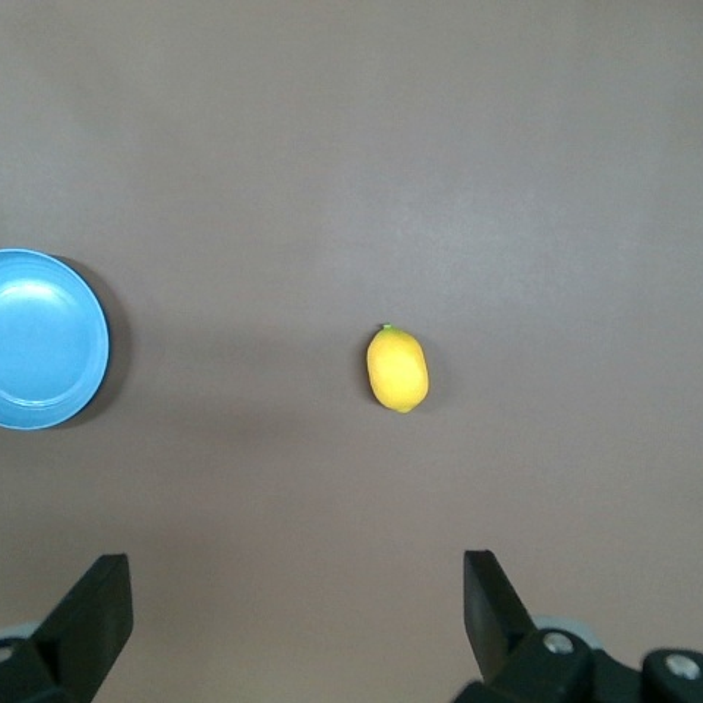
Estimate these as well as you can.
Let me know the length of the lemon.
approx. 0.088 m

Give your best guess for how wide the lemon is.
approx. 0.056 m

